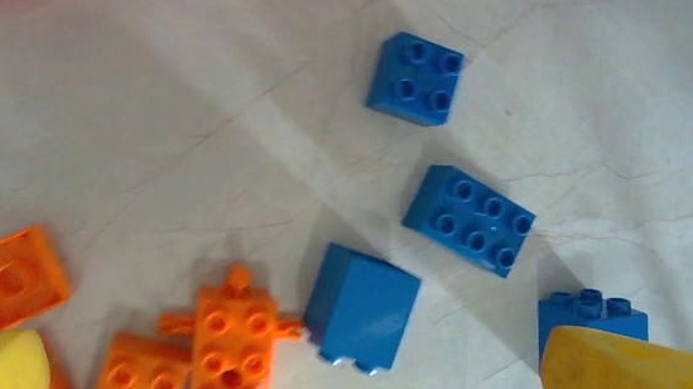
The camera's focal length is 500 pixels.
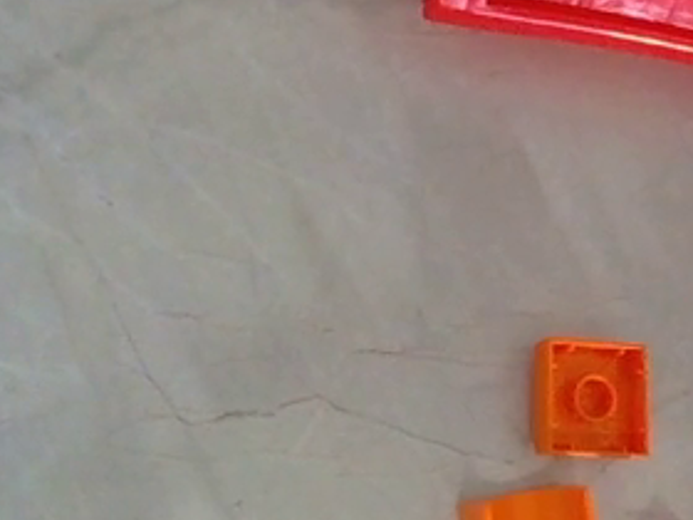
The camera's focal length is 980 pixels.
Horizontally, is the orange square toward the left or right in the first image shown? left
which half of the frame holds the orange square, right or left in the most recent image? right
